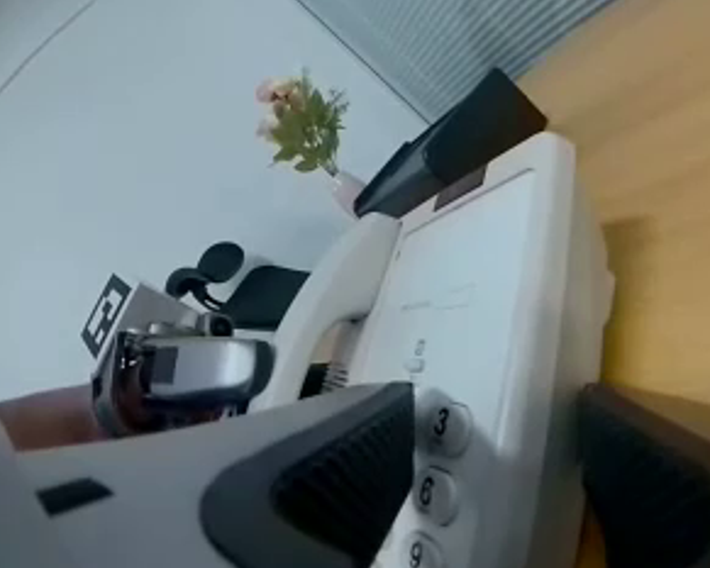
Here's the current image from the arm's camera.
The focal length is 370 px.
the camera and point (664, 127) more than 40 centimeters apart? No.
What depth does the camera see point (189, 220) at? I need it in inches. Approx. 53.8 inches.
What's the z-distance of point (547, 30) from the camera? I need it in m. Approx. 0.604 meters.
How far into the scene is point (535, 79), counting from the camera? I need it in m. Approx. 0.556 meters.
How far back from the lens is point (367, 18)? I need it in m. Approx. 0.991 meters.
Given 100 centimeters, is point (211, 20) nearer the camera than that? No.
